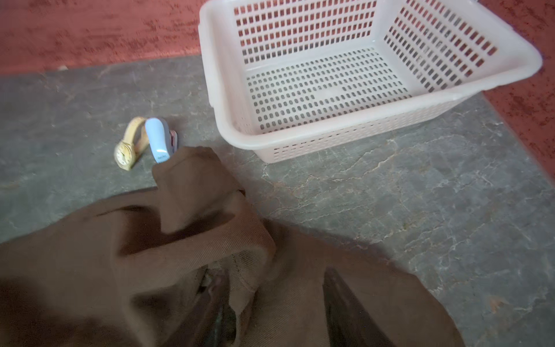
can u tell if the white perforated basket located at 322,74 is left or right of gripper right
How far in front of the end effector tip, along its axis, is the white perforated basket located at 322,74 in centimetres? about 32.4 cm
